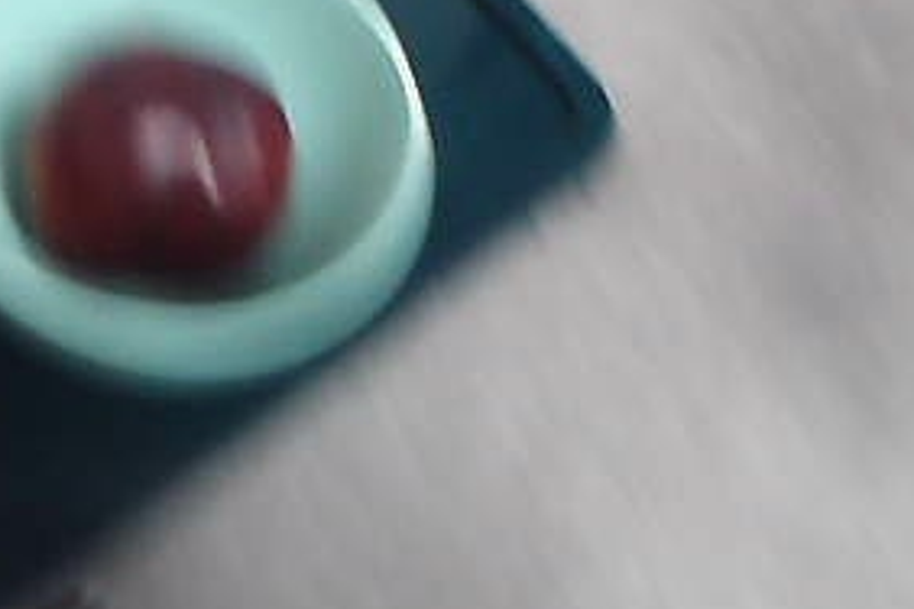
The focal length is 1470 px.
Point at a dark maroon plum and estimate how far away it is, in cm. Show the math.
Pixel: (157, 163)
Endpoints: (29, 151), (290, 180)
Size in pixels = sqrt((290 - 29)**2 + (180 - 151)**2) = 263 px
Physical size ~ 6.1 cm
Distance from the camera = focal length * physical size / size in pixels = 1470 * 6.1 / 263 = 34.1 cm
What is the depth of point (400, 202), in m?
0.360
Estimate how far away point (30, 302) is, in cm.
31.7
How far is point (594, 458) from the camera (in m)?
0.406
